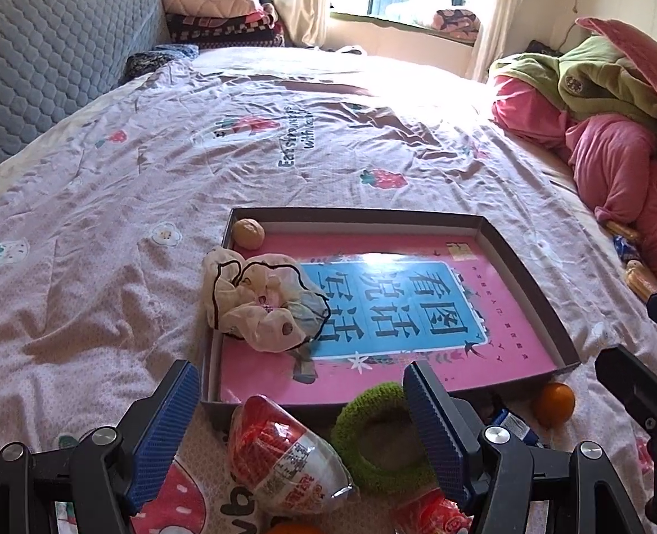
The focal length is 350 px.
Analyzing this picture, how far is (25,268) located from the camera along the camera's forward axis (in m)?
0.27

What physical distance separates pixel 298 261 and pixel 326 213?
6.7 centimetres

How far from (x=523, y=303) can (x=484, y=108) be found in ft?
2.83

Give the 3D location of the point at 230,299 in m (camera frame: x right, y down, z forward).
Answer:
(-0.067, 0.022, 0.231)

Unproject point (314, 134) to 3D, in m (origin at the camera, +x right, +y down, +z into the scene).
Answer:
(-0.023, -0.234, 0.584)

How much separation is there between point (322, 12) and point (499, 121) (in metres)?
1.98

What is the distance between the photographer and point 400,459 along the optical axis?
20.4 centimetres

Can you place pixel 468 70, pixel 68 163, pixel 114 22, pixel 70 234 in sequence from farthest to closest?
pixel 468 70 → pixel 114 22 → pixel 68 163 → pixel 70 234

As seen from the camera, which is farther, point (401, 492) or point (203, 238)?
point (203, 238)

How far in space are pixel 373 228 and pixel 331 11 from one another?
8.838 feet

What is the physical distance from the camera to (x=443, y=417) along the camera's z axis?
0.280 feet

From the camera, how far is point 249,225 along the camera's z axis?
0.34 m

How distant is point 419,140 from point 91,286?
61.0 cm

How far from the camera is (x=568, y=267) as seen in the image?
0.41 metres

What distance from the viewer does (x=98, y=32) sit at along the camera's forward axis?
744 mm

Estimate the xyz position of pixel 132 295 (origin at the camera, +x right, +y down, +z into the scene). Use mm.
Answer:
(-176, 25, 277)

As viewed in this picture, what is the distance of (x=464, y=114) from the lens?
81.8cm

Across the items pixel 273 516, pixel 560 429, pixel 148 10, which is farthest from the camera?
pixel 148 10

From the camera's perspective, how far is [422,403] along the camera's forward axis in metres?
0.10

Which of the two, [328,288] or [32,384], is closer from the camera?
[32,384]

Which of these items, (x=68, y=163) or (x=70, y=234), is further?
(x=68, y=163)

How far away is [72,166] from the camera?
16.85 inches

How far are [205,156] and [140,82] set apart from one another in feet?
2.03
